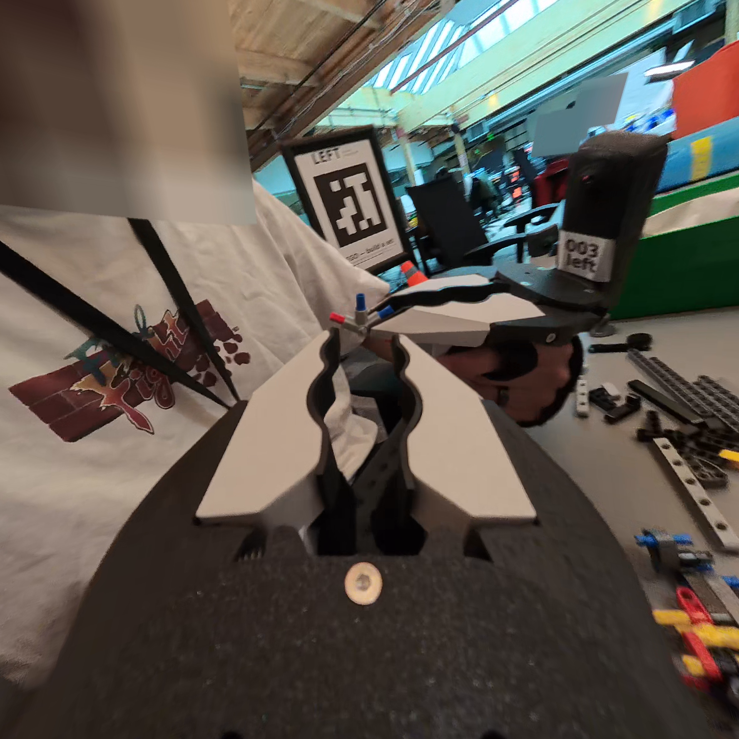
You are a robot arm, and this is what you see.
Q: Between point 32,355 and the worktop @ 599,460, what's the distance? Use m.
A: 0.410 metres.
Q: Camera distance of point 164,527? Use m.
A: 0.061 metres.
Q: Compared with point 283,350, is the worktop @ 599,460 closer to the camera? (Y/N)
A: Y.
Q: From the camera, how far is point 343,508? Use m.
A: 0.276 metres.
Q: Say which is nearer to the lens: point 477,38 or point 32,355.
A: Point 32,355.
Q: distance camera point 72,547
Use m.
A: 0.192 metres.
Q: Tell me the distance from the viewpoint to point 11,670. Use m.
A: 0.181 metres.
